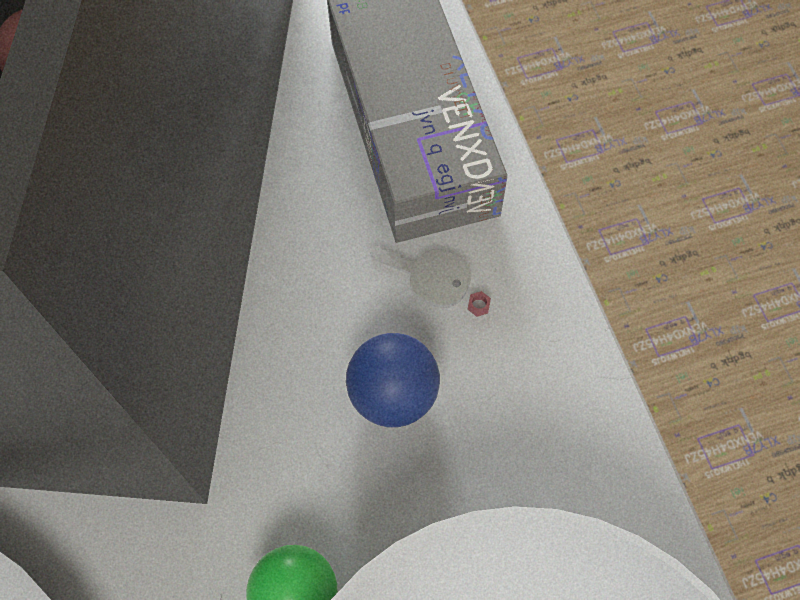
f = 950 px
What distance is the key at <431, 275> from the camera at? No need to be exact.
440mm
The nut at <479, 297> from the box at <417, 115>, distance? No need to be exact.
88mm
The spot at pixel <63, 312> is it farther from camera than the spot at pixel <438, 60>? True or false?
False
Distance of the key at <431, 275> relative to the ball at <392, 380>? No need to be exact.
75mm
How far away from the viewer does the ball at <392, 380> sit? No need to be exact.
381mm
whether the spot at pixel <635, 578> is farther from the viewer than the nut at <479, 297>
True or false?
False
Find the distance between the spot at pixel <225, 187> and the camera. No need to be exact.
392mm
